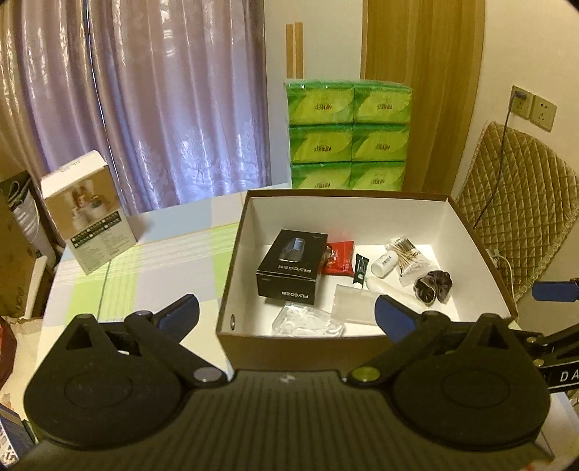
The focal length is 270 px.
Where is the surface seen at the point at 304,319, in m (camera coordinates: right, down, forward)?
(0.022, 0.116, 0.351)

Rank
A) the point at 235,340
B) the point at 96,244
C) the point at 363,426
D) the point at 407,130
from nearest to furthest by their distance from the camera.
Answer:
the point at 363,426 → the point at 235,340 → the point at 96,244 → the point at 407,130

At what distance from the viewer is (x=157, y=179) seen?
131.6cm

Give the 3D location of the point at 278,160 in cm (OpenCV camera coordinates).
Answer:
(-5.6, -39.4, 144.7)

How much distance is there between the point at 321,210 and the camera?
1.412 ft

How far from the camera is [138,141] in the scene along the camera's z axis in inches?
44.84

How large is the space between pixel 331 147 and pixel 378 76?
24.4 cm

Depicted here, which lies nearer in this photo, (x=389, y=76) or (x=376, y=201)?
(x=376, y=201)

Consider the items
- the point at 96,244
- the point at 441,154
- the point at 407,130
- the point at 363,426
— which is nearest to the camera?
the point at 363,426

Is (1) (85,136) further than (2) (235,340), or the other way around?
(1) (85,136)

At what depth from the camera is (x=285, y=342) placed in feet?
0.746

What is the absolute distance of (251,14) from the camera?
3.100 feet

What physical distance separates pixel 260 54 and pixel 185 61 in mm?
359

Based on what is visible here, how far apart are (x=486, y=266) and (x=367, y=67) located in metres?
0.499

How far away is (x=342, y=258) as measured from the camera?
435mm

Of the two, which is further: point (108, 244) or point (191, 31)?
point (191, 31)

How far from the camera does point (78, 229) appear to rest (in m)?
0.370

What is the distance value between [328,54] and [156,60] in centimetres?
87.4

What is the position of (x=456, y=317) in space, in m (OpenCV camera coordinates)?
(0.263, 0.132, 0.348)

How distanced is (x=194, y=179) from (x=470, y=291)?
4.590 ft

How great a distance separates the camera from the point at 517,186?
1.923 feet

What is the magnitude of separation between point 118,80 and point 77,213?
37.15 inches

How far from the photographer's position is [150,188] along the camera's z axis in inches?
51.72
